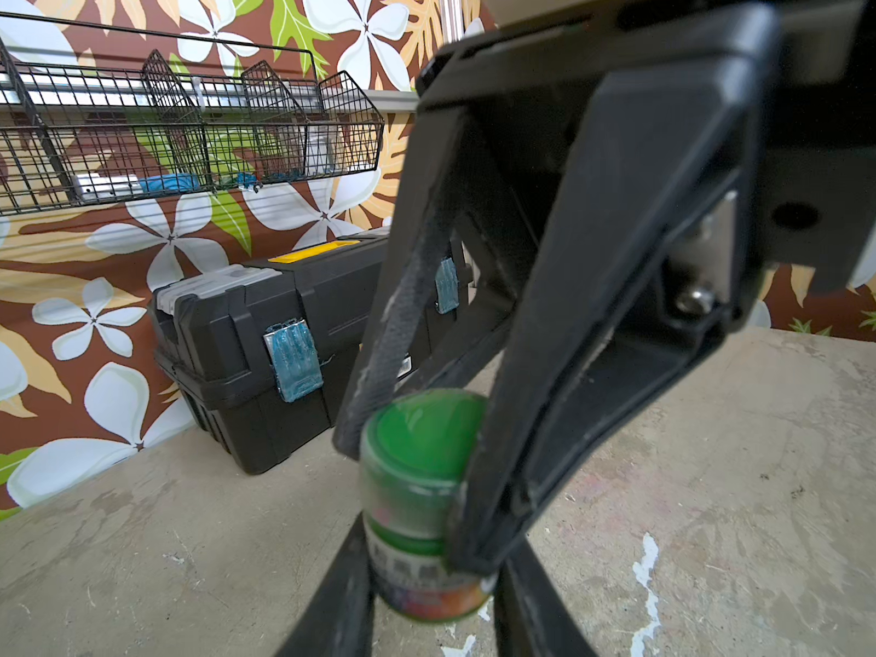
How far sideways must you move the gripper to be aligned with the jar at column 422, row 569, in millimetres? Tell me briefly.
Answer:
About 3 mm left, I think.
